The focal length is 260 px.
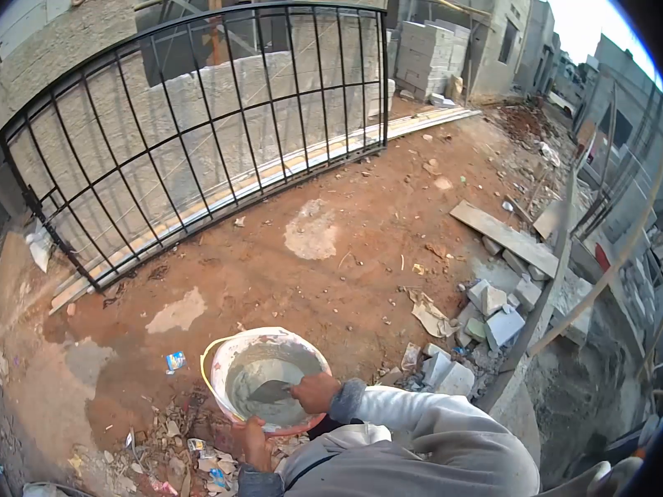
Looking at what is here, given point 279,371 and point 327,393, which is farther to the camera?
point 279,371

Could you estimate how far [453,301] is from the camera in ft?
5.490

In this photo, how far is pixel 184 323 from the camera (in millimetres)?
1395

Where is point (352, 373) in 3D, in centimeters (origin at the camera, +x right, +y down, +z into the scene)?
(13.4, 72.6, 136.1)

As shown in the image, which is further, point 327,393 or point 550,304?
point 550,304

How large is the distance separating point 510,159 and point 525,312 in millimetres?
2837

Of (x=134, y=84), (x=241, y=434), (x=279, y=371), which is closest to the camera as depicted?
(x=241, y=434)

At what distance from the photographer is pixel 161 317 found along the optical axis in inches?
55.89

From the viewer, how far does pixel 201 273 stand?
1.635 metres

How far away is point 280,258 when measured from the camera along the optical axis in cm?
176.0

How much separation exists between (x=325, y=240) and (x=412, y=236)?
0.706 metres

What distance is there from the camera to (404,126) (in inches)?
115.85

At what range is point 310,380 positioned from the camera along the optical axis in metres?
0.478

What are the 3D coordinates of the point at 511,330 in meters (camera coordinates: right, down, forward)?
(1.277, 0.556, 1.388)

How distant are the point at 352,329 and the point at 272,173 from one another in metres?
1.409

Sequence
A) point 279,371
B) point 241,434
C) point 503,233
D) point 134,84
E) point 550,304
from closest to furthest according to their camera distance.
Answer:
point 241,434, point 279,371, point 134,84, point 550,304, point 503,233

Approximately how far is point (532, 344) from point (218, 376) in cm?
174.1

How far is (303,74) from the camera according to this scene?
177.4 centimetres

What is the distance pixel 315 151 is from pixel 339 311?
144.3 cm

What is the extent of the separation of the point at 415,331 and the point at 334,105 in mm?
2049

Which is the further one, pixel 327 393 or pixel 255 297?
pixel 255 297

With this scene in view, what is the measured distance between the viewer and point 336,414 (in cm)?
40.2

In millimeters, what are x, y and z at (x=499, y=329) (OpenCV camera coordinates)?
(1173, 541, 1423)
